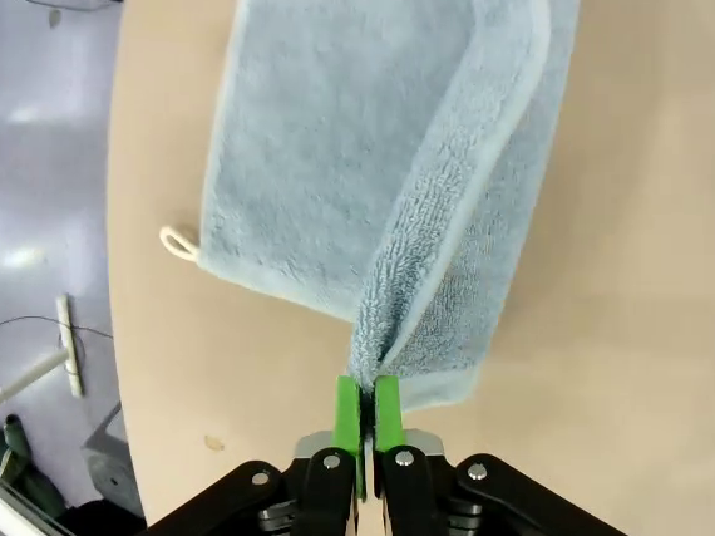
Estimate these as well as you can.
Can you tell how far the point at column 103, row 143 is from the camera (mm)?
1361 millimeters.
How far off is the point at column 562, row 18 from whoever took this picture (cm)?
18.4 centimeters.
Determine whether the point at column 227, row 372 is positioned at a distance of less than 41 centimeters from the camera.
Yes.
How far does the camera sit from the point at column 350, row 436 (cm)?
11.5 centimeters.
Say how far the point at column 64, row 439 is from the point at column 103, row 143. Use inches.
66.7 inches.
